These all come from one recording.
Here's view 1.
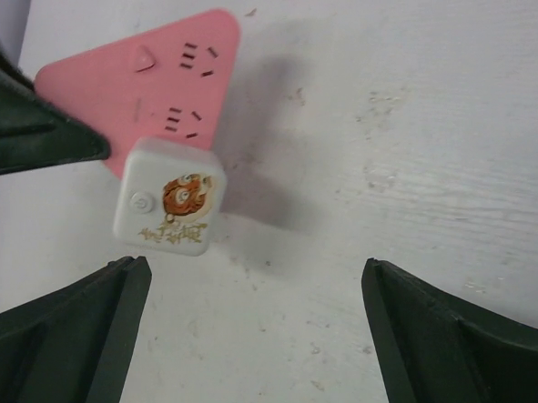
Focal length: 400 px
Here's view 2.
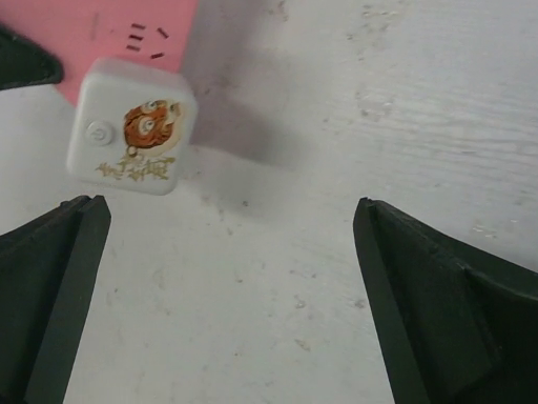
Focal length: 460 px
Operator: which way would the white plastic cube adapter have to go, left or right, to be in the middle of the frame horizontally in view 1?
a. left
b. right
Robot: b
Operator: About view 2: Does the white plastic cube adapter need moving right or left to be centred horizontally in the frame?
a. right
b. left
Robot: a
